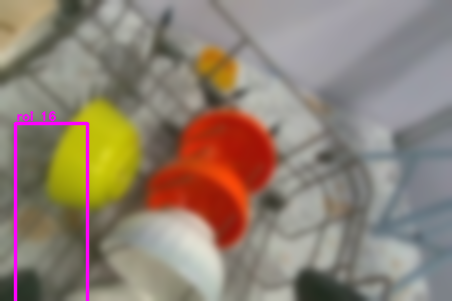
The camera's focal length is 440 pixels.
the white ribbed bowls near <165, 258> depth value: 35 cm.
